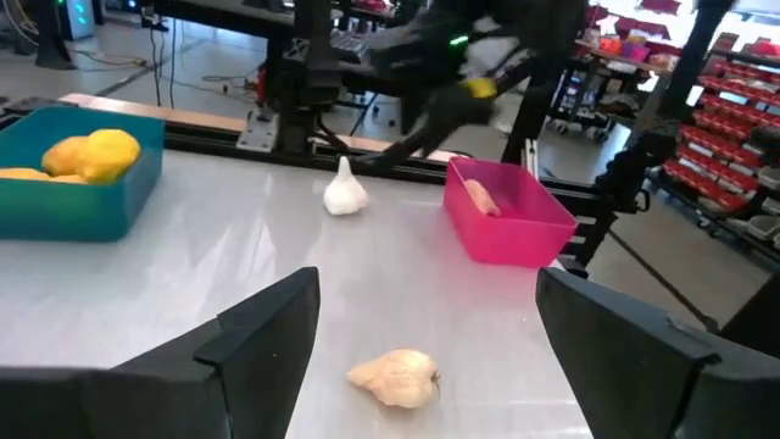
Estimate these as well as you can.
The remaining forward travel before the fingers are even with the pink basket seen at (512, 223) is 33 centimetres.
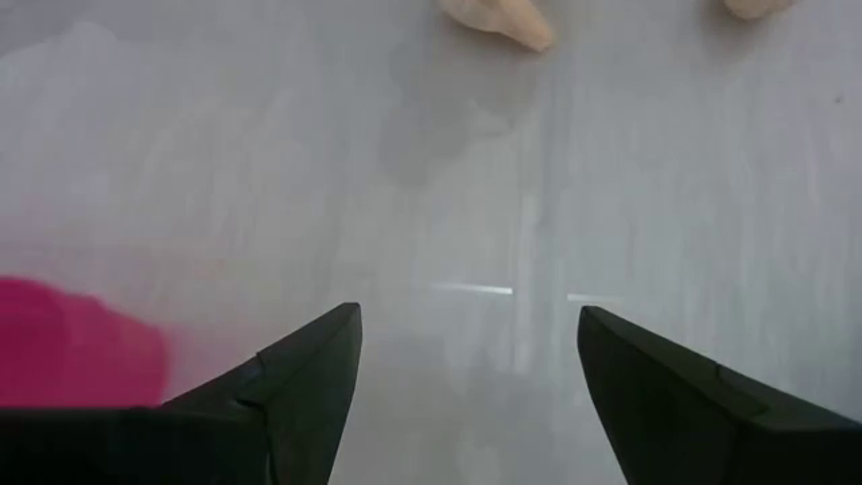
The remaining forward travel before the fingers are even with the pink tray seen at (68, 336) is 2 centimetres.
